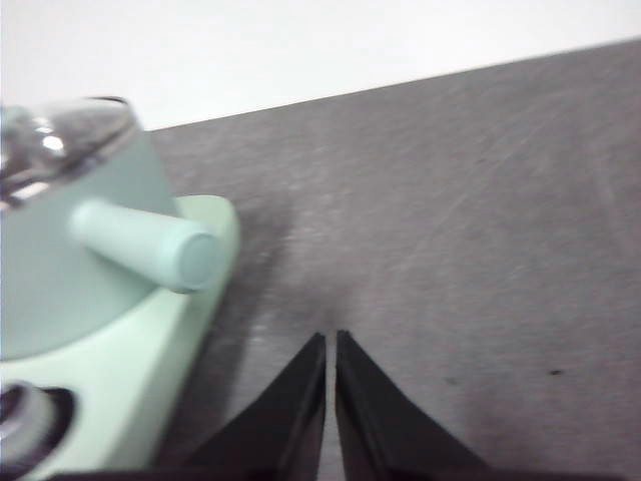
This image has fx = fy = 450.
Is the pot handle's width under 0.04m? Write 1 for yes and 0 for no.
Answer:
1
What's the depth to the pot handle? Measure in m.
Answer:
The camera sees the pot handle at a depth of 0.187m.
